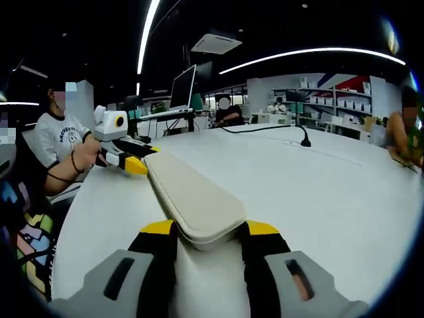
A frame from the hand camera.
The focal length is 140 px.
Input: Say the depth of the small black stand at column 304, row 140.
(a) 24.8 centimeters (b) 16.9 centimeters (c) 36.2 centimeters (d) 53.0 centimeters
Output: (c)
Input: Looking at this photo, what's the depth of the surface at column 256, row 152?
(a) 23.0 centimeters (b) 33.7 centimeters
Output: (b)
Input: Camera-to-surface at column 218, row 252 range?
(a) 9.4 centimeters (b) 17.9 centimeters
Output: (a)
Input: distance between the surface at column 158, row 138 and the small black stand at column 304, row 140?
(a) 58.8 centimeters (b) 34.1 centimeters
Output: (a)
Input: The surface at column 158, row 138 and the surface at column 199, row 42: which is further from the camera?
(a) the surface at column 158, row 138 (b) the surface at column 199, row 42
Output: (b)
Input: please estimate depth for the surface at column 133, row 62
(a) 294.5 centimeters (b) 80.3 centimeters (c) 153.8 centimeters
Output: (a)
